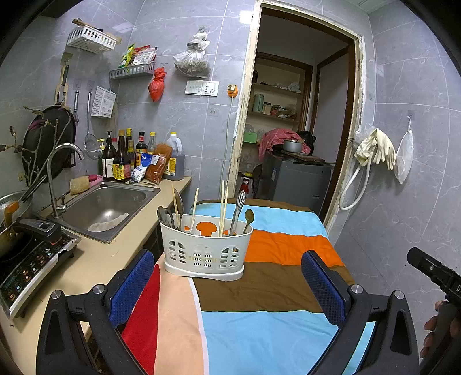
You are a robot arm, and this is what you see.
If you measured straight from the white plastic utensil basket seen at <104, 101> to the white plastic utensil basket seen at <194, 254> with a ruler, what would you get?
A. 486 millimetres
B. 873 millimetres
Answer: B
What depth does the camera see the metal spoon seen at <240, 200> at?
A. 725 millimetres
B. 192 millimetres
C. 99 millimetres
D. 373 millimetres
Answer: D
